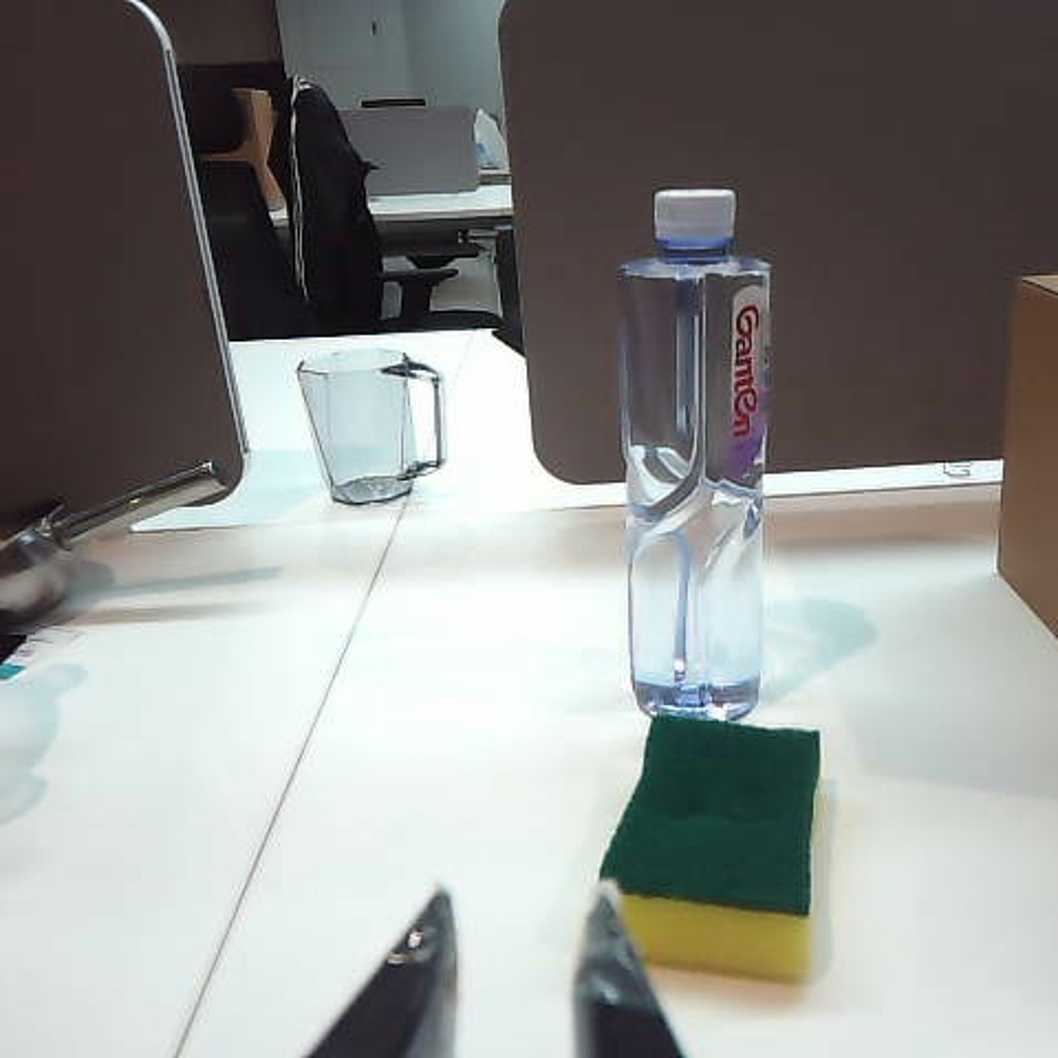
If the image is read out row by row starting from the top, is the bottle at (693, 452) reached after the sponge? no
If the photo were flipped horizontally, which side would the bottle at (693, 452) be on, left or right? left
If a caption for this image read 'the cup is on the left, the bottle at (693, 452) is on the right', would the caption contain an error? no
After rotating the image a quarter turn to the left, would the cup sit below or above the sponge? below
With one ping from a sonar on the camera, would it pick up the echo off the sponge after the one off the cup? no
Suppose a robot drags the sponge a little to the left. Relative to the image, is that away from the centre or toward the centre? toward the centre
